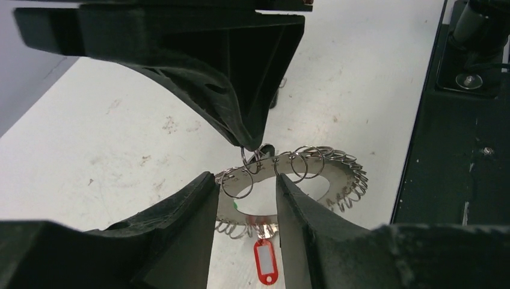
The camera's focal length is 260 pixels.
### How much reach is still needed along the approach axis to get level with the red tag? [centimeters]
1.9 centimeters

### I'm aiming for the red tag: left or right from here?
right

